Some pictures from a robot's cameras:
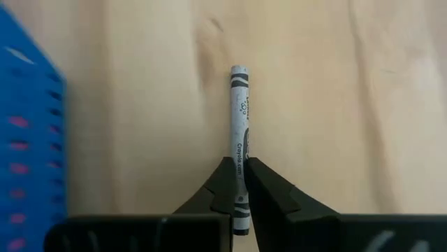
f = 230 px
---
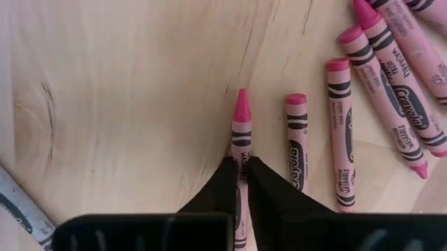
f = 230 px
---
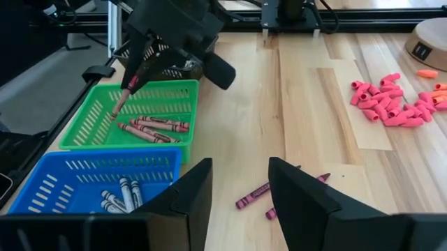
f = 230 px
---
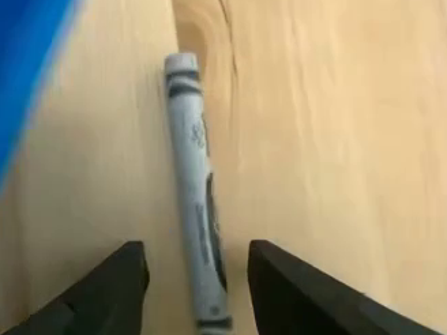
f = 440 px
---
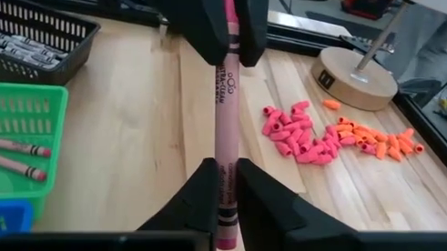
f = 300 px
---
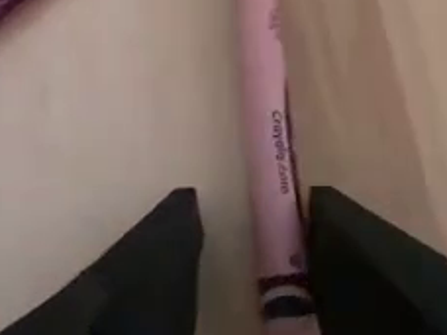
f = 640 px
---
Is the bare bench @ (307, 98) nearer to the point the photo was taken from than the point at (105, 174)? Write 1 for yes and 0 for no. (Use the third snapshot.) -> 0
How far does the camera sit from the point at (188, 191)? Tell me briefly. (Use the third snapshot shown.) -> Around 6.9 cm.
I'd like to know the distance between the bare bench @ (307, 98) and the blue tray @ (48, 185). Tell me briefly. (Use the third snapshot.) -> Looks like 35.9 cm.
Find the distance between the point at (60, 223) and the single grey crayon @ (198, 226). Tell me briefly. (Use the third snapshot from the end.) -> Close to 3.1 cm.
